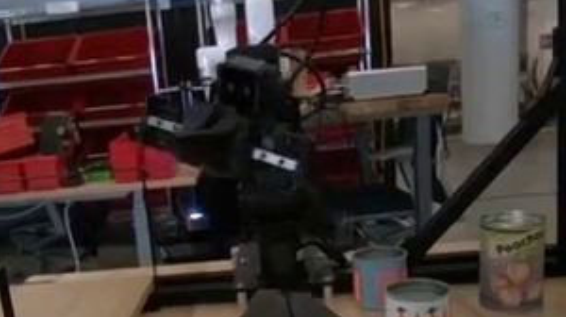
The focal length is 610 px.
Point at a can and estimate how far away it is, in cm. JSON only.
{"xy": [510, 231], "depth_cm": 65.0}
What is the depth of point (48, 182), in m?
2.582
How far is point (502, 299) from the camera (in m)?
0.668
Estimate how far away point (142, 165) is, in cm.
255.5
